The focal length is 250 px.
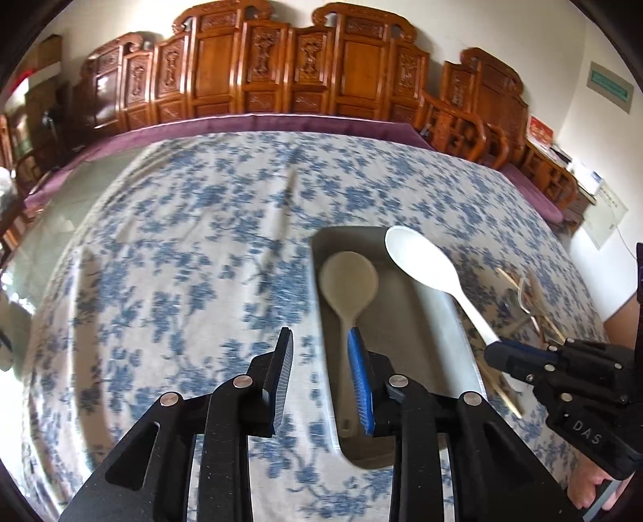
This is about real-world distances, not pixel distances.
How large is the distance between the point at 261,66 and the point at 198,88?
0.327 metres

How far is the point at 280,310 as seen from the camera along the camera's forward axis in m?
0.236

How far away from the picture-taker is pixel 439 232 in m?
0.345

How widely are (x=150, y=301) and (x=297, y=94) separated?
1.136m

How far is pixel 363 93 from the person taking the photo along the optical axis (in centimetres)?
95.3

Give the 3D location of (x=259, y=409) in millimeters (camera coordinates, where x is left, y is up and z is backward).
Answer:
(20, -44, -70)

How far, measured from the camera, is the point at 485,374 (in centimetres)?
20.9

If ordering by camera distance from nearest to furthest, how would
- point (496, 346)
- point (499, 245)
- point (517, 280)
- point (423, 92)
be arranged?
point (496, 346) < point (517, 280) < point (499, 245) < point (423, 92)

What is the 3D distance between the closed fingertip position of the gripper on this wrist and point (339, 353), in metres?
0.094

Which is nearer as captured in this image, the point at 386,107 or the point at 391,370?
the point at 391,370

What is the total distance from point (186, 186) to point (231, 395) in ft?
1.274

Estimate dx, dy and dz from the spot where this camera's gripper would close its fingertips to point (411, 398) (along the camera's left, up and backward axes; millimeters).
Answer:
(-30, -6, 61)

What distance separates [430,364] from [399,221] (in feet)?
0.704

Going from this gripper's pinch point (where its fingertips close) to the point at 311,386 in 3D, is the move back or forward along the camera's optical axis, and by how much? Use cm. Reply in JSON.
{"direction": "forward", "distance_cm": 6.4}

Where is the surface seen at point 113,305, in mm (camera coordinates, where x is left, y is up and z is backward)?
(238, -37, -206)

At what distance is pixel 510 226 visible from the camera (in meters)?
0.405

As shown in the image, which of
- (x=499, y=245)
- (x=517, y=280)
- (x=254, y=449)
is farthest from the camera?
(x=499, y=245)

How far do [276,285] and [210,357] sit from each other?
0.100 m

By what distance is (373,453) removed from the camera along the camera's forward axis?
6.26 inches

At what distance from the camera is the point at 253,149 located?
1.468 feet

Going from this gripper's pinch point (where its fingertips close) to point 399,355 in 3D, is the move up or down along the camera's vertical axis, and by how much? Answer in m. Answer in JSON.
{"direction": "down", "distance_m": 0.043}

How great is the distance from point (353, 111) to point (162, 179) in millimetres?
1004

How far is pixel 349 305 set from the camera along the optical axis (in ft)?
0.746

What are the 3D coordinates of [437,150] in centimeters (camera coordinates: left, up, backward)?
(-50.6, 53.2, -89.2)

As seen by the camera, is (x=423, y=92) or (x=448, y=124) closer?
(x=448, y=124)

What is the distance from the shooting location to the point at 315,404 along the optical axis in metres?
0.185
